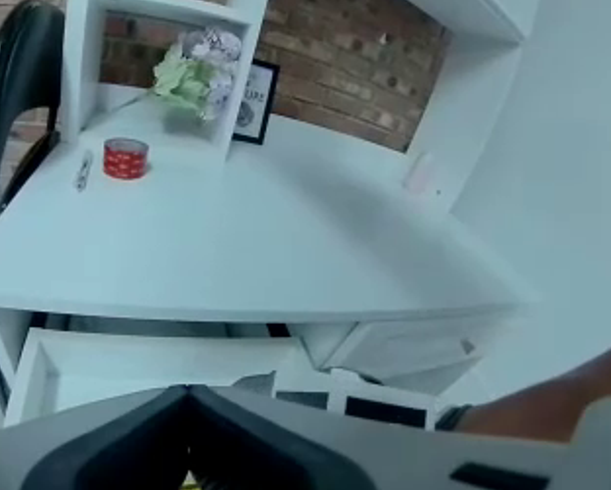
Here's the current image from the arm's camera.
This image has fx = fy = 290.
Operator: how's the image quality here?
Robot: it's a bit soft and blurry, with a cool bluish tint.
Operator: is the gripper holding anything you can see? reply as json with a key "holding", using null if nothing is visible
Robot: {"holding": null}
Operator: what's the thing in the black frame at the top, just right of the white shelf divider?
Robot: a framed print with writing
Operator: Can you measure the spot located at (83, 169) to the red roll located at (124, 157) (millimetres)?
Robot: 58
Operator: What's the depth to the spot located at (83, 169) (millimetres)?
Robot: 297
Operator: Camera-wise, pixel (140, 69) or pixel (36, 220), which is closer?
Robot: pixel (36, 220)
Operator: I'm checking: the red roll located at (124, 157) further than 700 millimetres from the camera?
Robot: no
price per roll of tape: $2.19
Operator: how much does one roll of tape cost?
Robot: $2.19
